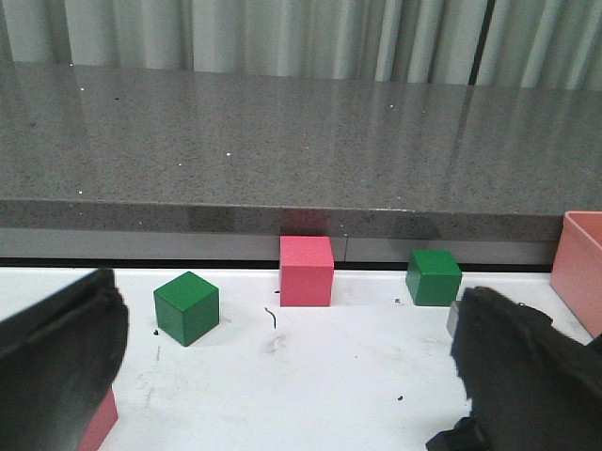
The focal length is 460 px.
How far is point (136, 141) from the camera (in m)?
0.694
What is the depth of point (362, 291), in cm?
56.7
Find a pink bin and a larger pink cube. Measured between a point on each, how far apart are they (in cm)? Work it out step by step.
Pink bin: pixel (576, 281), depth ~ 54.0 cm
Larger pink cube: pixel (306, 256), depth ~ 52.2 cm
Difference in the image plane ~ 31.5 cm
Depth difference = 54.0 - 52.2 = 1.8 cm
Total distance = sqrt(difference in the image plane**2 + depth difference**2) = sqrt(31.5**2 + 1.8**2) = 31.6 cm
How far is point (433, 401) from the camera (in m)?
0.436
